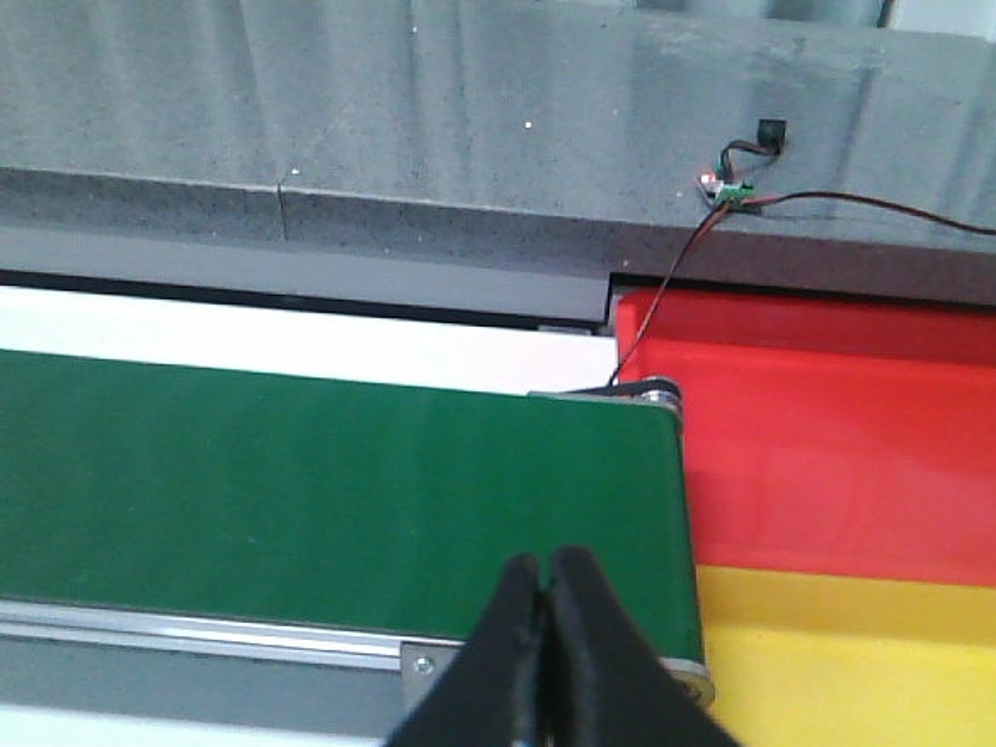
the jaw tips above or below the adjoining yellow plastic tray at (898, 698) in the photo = above
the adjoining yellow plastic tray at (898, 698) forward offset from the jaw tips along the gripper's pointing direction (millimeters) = 206
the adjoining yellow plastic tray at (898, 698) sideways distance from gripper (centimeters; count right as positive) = 15
